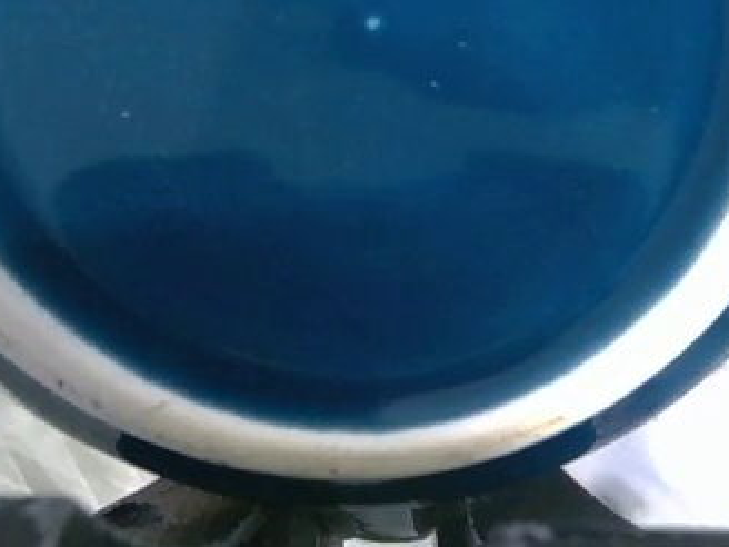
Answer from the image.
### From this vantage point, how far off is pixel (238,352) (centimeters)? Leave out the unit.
8.6

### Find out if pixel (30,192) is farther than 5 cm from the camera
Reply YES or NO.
YES

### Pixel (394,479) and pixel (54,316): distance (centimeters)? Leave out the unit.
3.5

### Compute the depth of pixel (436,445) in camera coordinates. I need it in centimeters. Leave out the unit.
8.1

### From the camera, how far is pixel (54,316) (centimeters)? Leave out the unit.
8.3

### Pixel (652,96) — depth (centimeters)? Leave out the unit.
7.7

